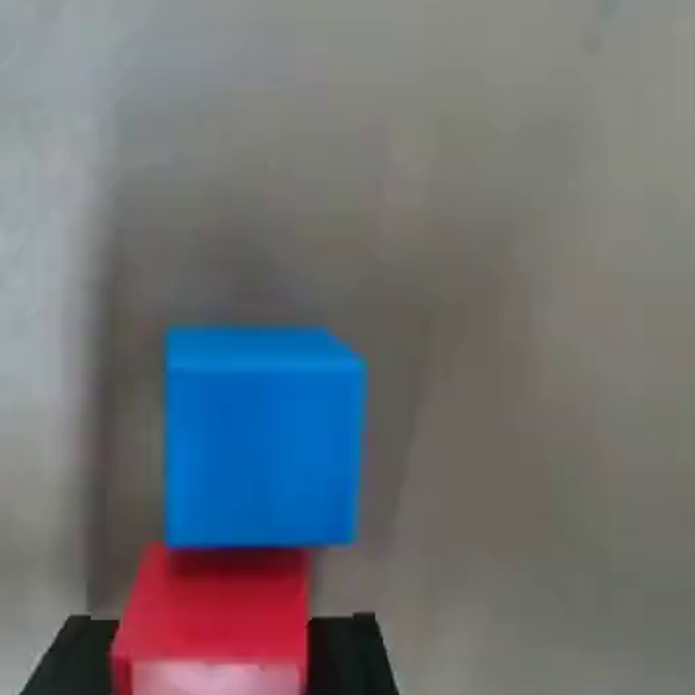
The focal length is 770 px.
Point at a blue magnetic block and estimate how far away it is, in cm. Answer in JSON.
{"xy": [267, 403], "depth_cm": 13.2}
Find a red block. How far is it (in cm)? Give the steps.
Position in the image: (210, 654)
Edges: (112, 667), (304, 673)
Apparent size = √((304 - 112)² + (673 - 667)²) = 192 px
Actual size ≈ 3.0 cm
Depth = focal length · actual size / apparent size = 770 · 3.0 / 192 = 12.0 cm
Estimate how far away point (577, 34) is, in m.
0.154
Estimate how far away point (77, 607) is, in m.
0.172
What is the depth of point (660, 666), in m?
0.197
